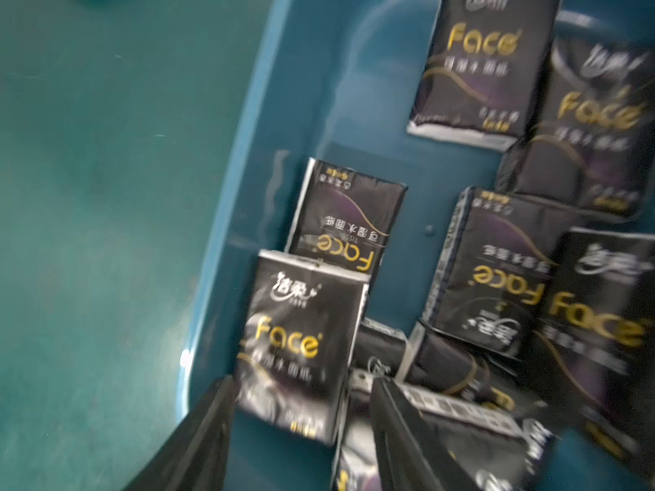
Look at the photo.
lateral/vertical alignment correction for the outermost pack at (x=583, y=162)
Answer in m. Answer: You'd go 0.119 meters to the right and 0.065 meters up.
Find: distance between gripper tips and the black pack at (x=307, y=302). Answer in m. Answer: That's about 0.032 meters.
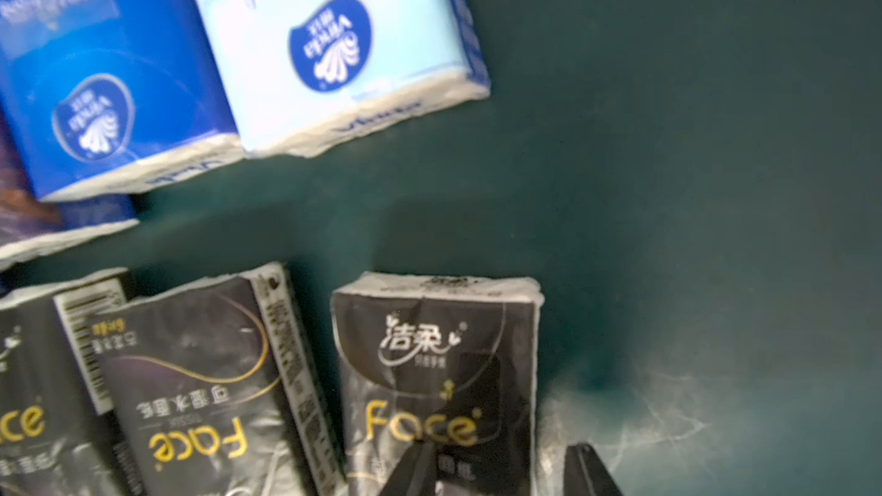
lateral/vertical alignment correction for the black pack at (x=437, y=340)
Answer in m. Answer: You'd go 0.010 meters to the left and 0.029 meters up.
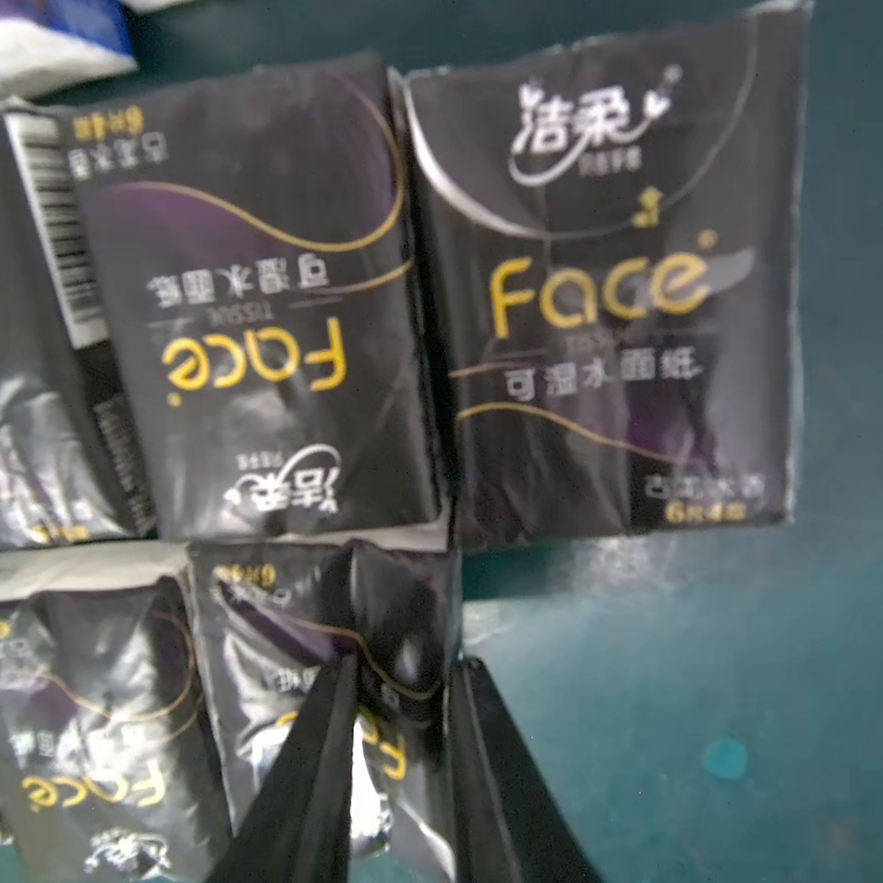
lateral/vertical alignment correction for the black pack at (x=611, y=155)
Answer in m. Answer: You'd go 0.027 meters to the right and 0.082 meters up.
